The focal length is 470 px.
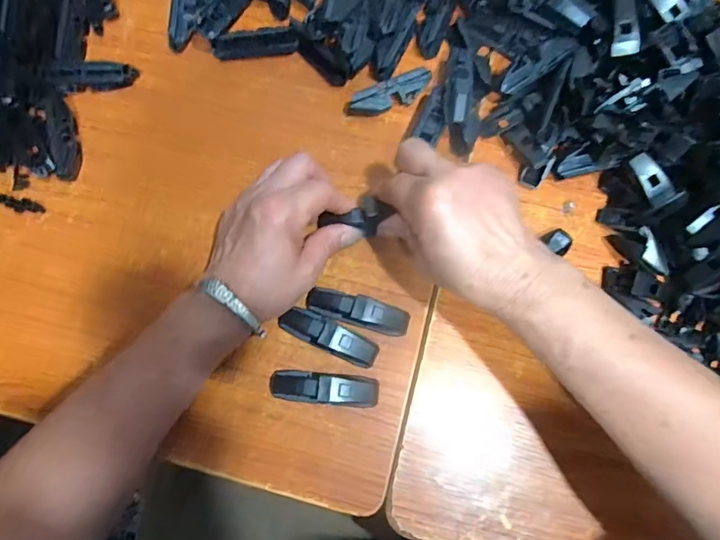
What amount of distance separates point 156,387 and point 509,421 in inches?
9.47

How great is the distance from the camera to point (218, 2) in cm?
40.0

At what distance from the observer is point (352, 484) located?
32.8 centimetres

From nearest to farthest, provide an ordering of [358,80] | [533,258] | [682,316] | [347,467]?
[533,258], [347,467], [682,316], [358,80]

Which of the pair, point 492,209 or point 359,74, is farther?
point 359,74

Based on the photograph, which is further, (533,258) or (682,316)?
(682,316)

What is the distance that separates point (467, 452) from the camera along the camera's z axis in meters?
0.337

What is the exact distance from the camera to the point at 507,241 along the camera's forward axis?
0.284 metres

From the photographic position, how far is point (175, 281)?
0.366 meters

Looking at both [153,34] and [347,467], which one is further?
[153,34]

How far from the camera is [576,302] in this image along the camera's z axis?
0.273m

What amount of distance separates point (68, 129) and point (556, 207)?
1.335 feet

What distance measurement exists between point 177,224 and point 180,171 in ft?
0.157

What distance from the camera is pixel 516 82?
38.6 cm

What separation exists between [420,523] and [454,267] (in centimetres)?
18.1

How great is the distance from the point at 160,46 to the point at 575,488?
491 millimetres

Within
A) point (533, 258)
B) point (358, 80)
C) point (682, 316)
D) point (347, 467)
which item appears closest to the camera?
point (533, 258)

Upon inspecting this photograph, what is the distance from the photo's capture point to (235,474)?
334 millimetres

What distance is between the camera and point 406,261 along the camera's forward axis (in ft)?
1.189

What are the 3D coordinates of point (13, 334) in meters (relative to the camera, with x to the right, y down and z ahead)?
(-0.258, 0.048, 0.352)

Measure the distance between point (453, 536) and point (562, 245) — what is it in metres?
0.228

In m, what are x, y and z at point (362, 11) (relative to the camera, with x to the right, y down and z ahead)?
(0.002, -0.217, 0.397)

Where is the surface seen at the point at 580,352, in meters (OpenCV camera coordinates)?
(0.123, 0.046, 0.263)
